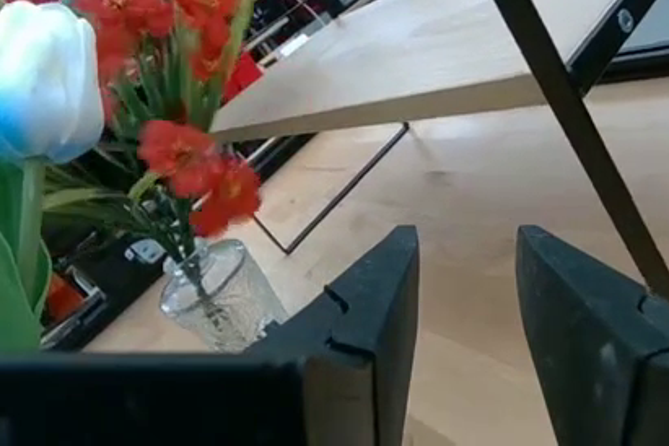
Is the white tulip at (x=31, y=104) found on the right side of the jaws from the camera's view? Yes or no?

no

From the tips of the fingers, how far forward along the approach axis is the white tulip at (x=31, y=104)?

41 mm

